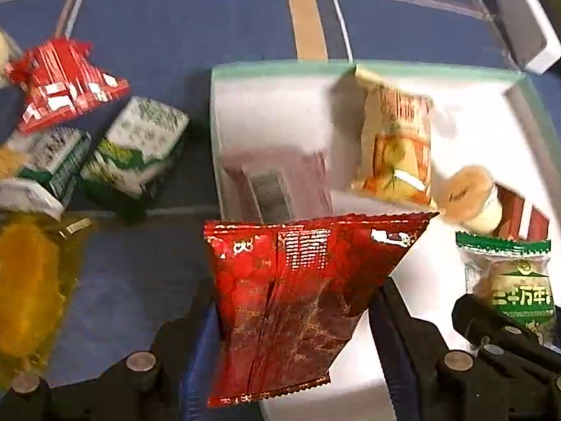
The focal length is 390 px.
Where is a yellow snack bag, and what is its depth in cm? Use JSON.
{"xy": [393, 170], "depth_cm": 23.3}
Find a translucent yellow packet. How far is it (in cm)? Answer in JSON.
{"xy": [28, 274], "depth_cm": 16.7}
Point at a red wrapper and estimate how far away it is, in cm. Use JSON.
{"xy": [64, 87], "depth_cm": 20.3}
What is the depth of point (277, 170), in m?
0.218
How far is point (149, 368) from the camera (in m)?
0.073
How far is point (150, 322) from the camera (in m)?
0.206
